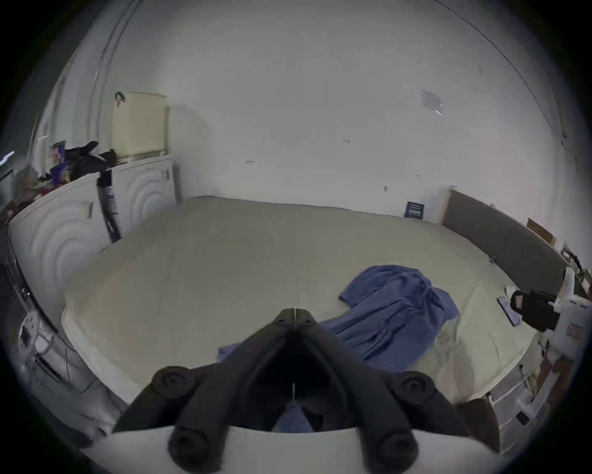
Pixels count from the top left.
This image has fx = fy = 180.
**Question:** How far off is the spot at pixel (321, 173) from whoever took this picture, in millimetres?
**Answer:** 1129 mm

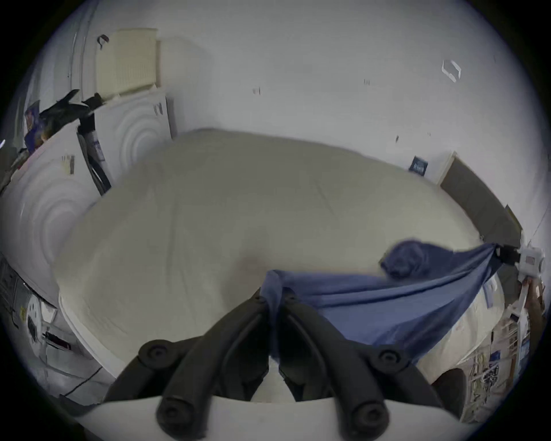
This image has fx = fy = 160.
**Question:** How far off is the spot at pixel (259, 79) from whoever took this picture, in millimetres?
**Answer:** 721 mm

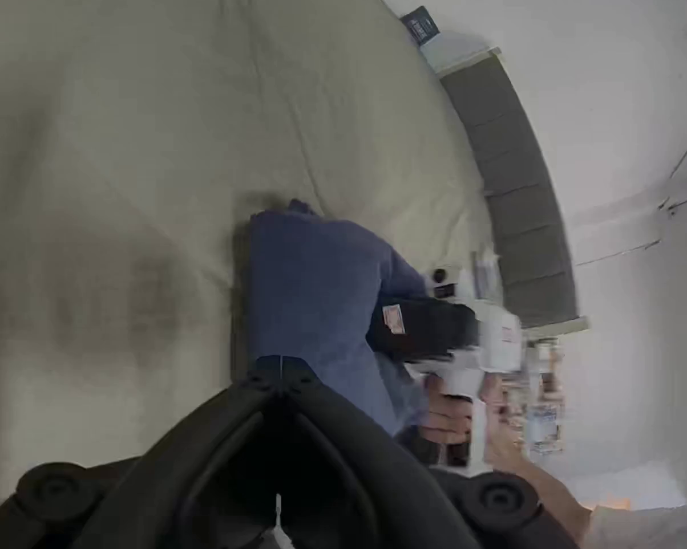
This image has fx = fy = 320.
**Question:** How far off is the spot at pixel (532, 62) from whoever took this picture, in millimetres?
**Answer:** 1257 mm

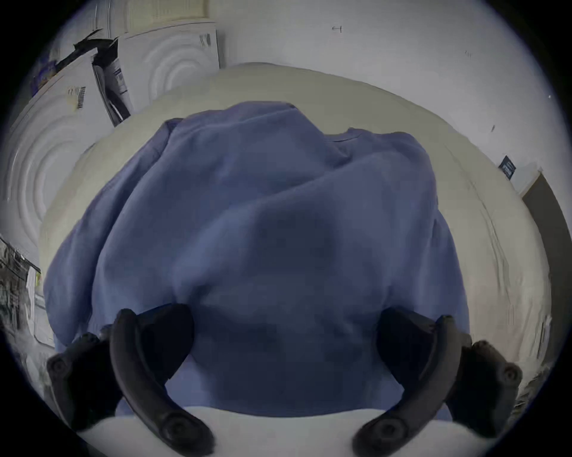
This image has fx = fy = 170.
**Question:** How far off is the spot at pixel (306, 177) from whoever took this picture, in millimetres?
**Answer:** 101 mm

